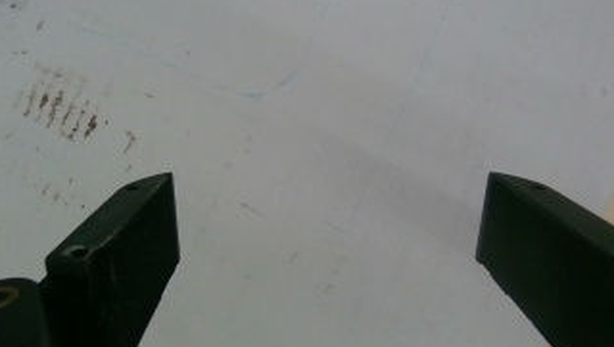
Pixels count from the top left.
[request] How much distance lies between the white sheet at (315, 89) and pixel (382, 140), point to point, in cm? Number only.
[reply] 5.4
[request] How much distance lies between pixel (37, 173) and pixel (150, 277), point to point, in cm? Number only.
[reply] 25.3
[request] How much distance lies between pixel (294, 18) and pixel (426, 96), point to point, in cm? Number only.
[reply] 10.1
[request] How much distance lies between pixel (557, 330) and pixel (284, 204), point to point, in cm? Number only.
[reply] 18.9
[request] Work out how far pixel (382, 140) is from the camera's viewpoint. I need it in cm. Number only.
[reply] 25.6
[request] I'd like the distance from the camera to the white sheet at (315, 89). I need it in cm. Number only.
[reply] 26.7
